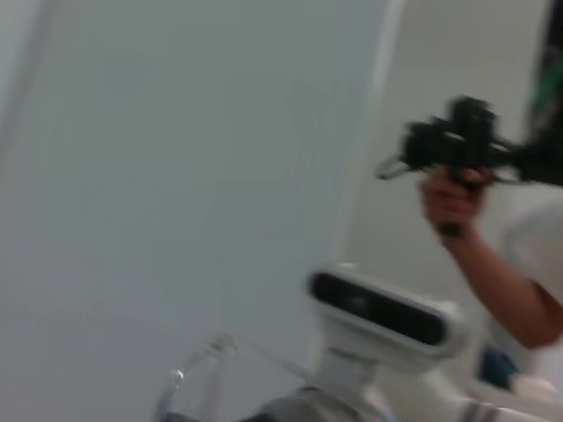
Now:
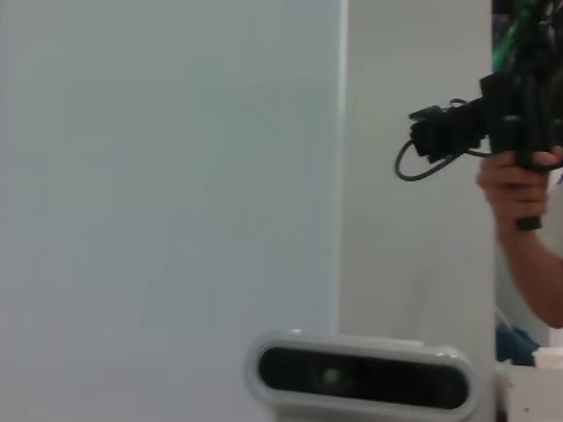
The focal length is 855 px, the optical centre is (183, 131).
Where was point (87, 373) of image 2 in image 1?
[84, 317]
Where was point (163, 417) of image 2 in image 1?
[147, 369]
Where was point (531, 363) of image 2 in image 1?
[506, 386]
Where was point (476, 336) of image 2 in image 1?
[460, 355]
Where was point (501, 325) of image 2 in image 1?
[488, 349]
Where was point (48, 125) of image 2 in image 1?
[88, 82]
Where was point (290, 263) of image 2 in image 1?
[290, 251]
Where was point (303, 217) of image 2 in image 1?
[310, 210]
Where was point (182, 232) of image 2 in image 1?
[194, 204]
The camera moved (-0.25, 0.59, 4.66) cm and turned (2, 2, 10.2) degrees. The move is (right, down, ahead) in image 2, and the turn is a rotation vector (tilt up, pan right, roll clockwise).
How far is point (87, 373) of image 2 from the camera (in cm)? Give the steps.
In image 1: (84, 317)
Lens distortion: small
Without the rotation = (84, 317) rotated by (-2, -2, -10.2) degrees = (90, 367)
Disparity in y = 367 - 373 = -6 px, too small to triangulate
Estimated depth ≈ 83.9 cm
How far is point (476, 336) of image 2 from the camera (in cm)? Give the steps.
In image 1: (460, 355)
Lens distortion: small
Without the rotation = (460, 355) rotated by (-2, -2, -10.2) degrees = (467, 334)
Disparity in x = 467 - 476 = -9 px, too small to triangulate
Estimated depth ≈ 174.4 cm
